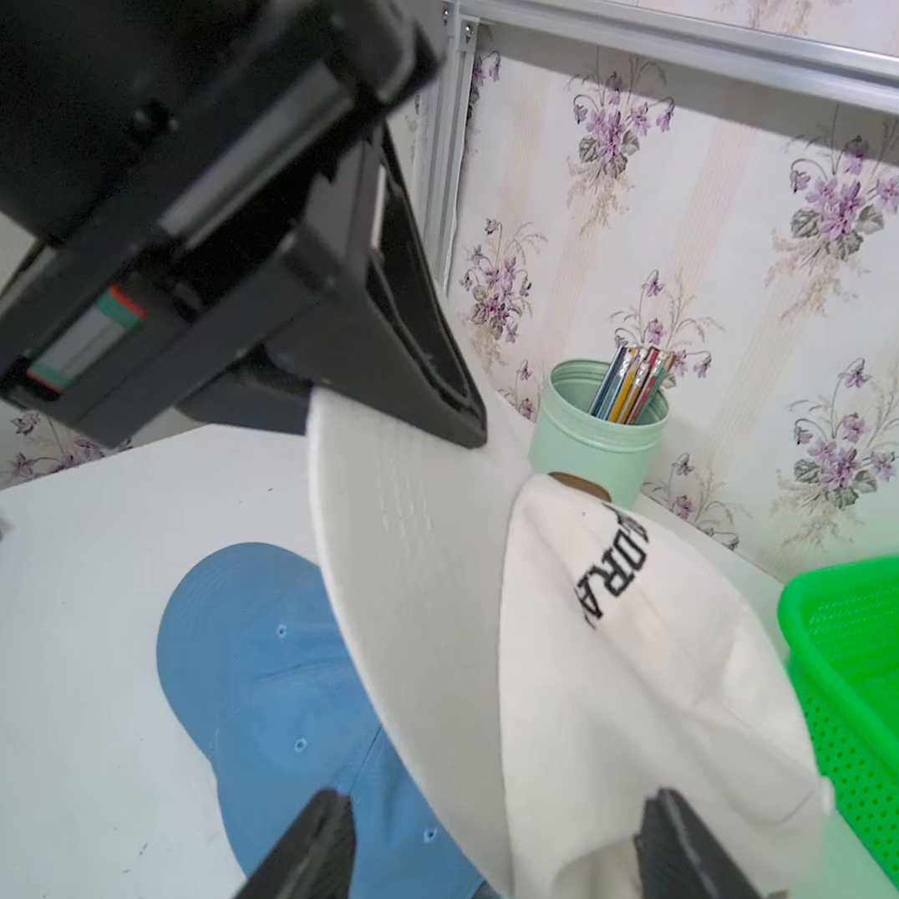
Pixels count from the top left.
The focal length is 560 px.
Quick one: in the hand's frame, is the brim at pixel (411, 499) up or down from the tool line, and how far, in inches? up 1.1 inches
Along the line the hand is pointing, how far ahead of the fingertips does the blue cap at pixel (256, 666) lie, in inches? 6.3 inches
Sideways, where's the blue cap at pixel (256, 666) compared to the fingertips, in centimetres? left 12.1 centimetres
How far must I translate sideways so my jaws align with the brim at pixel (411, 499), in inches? left 0.7 inches
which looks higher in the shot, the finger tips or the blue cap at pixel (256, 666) the blue cap at pixel (256, 666)
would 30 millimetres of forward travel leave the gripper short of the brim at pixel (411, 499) yes
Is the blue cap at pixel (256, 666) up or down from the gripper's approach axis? down
